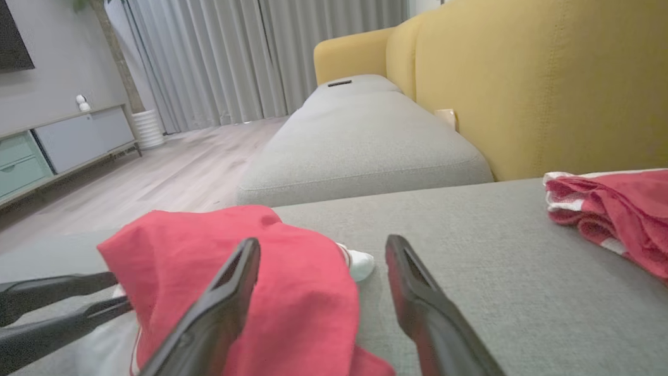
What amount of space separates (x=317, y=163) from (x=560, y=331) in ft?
1.801

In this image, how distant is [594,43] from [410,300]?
58.6cm

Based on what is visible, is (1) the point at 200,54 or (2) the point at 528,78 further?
(1) the point at 200,54

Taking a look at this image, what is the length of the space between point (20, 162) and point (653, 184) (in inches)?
106.55

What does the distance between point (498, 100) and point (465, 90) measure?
20.5 centimetres

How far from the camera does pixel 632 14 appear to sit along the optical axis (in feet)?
1.504

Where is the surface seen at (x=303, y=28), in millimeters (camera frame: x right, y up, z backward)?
(-332, 1726, -3550)

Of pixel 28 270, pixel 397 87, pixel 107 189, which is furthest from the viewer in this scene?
pixel 107 189

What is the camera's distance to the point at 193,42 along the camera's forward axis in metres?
3.630

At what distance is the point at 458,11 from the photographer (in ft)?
3.045

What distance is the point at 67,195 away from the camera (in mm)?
2135

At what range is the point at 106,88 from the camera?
3.084 metres

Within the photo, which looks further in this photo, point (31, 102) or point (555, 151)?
point (31, 102)

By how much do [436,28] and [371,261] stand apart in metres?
1.113

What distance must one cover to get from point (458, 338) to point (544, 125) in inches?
23.36

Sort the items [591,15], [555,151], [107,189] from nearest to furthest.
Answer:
1. [591,15]
2. [555,151]
3. [107,189]

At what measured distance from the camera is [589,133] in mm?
523

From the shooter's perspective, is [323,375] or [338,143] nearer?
[323,375]

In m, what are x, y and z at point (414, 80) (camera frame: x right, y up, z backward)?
(0.397, 0.530, -1.625)

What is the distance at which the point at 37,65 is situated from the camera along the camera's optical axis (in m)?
2.376

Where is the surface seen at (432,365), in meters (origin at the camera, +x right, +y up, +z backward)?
(0.022, -0.040, -0.067)

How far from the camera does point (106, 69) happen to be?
122.90 inches

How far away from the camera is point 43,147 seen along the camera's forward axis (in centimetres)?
196.4
